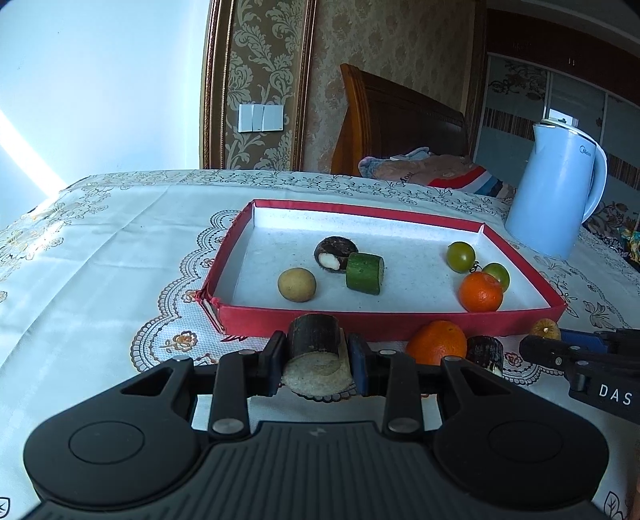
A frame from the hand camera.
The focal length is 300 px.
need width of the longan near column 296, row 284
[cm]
3.1 cm
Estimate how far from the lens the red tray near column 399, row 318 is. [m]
0.193 m
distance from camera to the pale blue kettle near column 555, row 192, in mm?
373 mm
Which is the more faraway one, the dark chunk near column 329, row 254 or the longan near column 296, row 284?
The dark chunk
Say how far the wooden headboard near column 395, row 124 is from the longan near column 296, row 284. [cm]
137.9 cm
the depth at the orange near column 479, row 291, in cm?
23.5 cm
